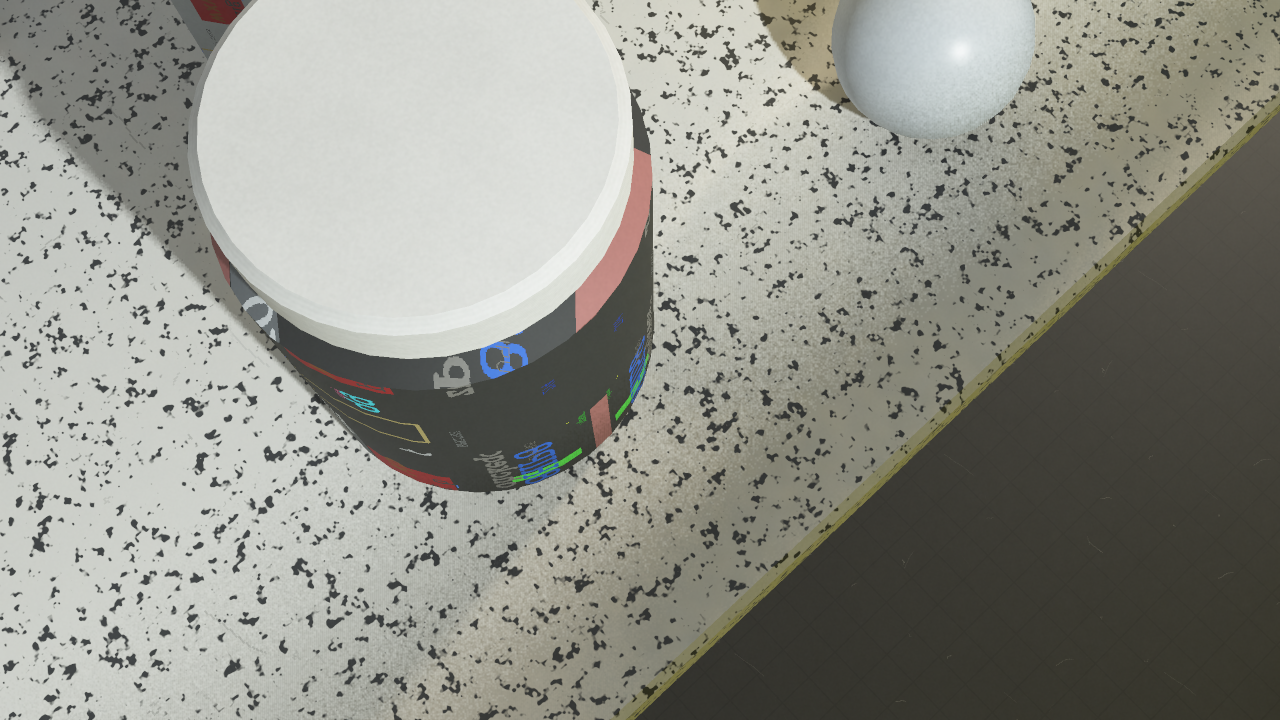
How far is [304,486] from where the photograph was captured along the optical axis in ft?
0.96

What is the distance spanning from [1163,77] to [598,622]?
0.18 m

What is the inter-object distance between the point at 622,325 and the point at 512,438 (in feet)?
0.10

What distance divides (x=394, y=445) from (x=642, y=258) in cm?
6.2

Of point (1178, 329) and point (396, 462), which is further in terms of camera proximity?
point (1178, 329)

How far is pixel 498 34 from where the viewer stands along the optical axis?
0.681ft

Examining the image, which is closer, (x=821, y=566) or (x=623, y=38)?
(x=623, y=38)

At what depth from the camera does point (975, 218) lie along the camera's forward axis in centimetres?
30.8

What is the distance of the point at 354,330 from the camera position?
19.6cm

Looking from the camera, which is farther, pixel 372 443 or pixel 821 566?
pixel 821 566

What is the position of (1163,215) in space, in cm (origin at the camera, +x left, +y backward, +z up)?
(-12.0, -31.7, 3.3)

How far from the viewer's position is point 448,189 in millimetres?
200

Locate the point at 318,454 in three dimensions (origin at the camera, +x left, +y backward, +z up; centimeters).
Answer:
(6.8, -29.4, -2.0)

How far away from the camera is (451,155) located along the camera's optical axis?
7.94 inches

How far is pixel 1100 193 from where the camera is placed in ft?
1.01

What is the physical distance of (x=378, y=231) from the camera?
198 mm

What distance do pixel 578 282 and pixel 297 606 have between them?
0.12 m
